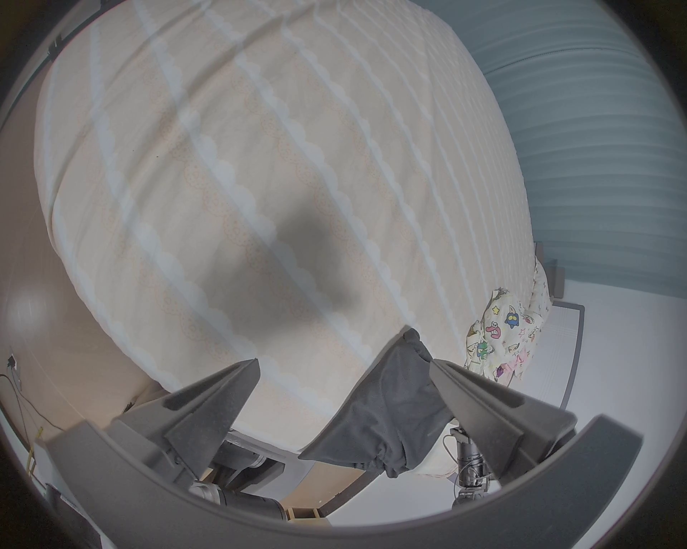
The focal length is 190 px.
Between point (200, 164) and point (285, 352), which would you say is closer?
point (200, 164)

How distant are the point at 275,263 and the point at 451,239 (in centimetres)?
27.3

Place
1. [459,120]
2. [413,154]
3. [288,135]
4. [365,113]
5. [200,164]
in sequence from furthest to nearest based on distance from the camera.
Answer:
[459,120]
[413,154]
[365,113]
[288,135]
[200,164]

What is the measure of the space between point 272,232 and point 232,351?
0.343 ft

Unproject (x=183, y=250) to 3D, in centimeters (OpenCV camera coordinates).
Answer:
(-11.6, -1.7, 11.0)

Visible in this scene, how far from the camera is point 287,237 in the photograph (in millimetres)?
150

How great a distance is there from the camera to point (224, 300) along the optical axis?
0.13 meters

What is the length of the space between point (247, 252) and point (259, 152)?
0.08 meters

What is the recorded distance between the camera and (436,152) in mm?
244

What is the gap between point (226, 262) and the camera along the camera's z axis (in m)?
0.13

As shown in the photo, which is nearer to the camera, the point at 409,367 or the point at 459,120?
the point at 409,367

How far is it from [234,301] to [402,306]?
0.19m

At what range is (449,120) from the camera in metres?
0.27

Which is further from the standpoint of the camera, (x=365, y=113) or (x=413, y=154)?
(x=413, y=154)

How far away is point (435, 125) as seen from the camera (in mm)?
241

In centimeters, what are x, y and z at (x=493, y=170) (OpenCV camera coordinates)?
(43.3, -29.9, 39.5)

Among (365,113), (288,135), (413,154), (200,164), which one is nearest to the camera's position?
(200,164)

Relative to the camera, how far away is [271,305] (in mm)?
149

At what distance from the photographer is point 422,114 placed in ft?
0.73

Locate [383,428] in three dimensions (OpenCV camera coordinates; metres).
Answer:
(0.058, 0.220, 0.214)

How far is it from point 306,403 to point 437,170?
362mm

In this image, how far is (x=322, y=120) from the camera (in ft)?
0.49

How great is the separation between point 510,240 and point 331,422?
73.1 cm
